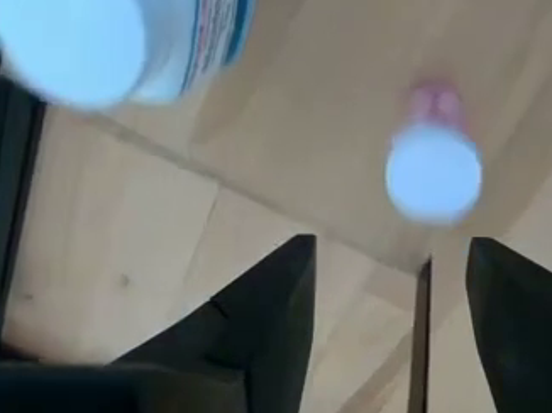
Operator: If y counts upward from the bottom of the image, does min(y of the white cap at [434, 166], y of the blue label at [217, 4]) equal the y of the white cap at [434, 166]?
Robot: Yes
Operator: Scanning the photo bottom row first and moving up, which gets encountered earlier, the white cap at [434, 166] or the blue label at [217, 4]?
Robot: The white cap
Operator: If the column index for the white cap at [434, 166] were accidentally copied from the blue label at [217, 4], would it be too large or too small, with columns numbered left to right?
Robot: Too small
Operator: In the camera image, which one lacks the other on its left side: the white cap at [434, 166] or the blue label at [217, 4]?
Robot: The blue label
